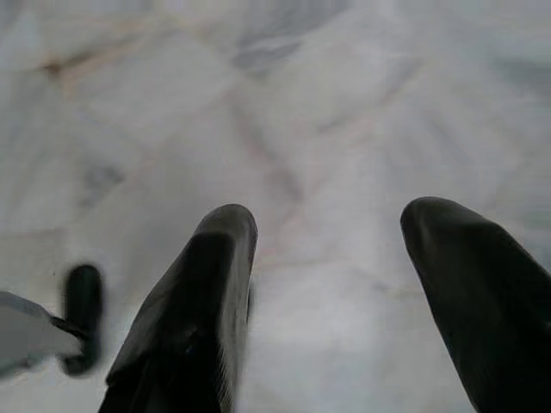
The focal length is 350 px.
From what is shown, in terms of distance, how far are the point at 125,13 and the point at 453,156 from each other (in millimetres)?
804

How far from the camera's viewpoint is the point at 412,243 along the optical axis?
0.309 feet

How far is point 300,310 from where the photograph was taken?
66.8cm

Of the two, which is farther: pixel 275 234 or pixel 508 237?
pixel 275 234

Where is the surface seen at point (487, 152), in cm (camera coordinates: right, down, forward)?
(48.0, -11.1, 79.3)

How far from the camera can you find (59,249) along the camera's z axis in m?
0.687

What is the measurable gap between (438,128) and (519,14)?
32.2cm

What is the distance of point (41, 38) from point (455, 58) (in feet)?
3.082

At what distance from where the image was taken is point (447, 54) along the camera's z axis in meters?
0.792

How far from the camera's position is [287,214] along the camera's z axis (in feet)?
2.202

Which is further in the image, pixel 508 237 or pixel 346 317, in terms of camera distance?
pixel 346 317

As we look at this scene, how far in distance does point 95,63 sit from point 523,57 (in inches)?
38.12

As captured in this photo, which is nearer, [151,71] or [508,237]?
[508,237]

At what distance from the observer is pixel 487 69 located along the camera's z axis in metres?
0.795

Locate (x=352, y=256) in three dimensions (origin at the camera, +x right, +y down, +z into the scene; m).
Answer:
(0.144, 0.106, 0.665)

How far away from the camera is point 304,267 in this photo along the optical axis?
66.7 centimetres

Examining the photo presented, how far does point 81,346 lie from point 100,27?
26.37 inches

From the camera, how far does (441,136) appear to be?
784 millimetres

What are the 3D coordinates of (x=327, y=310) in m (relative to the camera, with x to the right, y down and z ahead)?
(0.096, 0.208, 0.666)

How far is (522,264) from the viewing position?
6.2 cm
